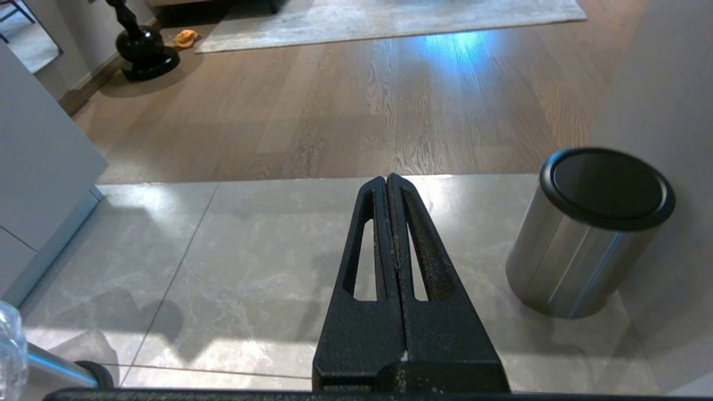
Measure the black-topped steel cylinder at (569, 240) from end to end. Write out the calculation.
Real span ≈ 35.7 cm
Edge pixels: (524, 303), (631, 156)
Span in the image = √((631 − 524)² + (303 − 156)²) = 182 px
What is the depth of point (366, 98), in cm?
139.4
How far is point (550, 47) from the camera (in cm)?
149.1
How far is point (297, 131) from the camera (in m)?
1.304
